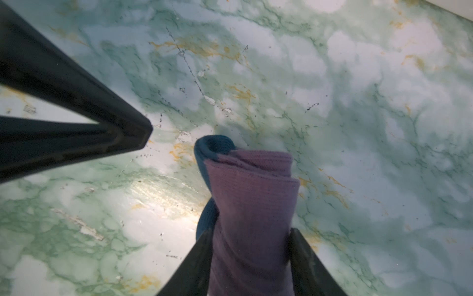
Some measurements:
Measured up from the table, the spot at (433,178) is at 0.0 cm.
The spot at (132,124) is 6.1 cm above the table.
